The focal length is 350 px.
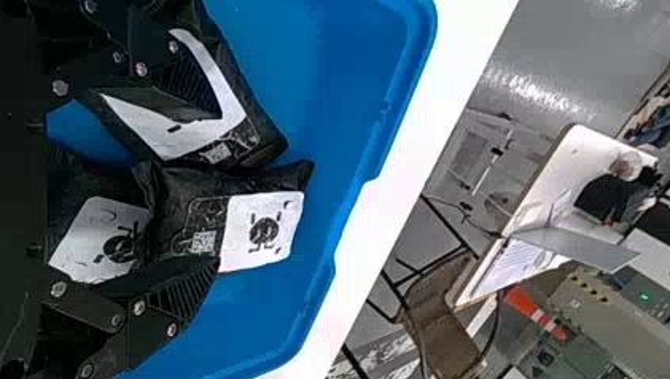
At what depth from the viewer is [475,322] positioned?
4529 mm

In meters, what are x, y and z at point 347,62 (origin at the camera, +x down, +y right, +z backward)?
(-0.087, 0.009, -0.237)

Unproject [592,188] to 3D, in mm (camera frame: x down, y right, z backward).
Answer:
(-3, 849, -1120)

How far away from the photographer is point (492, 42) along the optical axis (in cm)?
35.9

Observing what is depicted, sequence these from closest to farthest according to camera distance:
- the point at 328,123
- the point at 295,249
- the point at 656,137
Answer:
the point at 328,123 → the point at 295,249 → the point at 656,137

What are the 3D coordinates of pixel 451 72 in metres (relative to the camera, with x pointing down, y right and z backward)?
(-0.120, 0.119, -0.351)

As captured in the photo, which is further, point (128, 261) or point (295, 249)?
point (295, 249)

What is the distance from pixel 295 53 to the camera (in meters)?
0.240

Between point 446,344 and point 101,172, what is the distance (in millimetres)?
1862

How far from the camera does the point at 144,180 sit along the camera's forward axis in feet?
0.611

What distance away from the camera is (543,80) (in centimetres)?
203.6

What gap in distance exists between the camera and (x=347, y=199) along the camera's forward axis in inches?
10.07

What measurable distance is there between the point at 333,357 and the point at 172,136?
0.510 metres

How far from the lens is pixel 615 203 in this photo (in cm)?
107.2

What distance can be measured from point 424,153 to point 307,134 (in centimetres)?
18.2

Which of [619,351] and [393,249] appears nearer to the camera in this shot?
[393,249]

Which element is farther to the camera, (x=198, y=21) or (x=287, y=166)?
(x=287, y=166)

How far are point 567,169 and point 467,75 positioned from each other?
761mm

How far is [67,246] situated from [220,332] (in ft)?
0.521

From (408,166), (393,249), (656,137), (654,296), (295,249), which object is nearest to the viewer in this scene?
(295,249)

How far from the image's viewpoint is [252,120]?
0.219 m

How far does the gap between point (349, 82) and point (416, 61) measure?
0.050 m

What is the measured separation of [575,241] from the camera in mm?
978
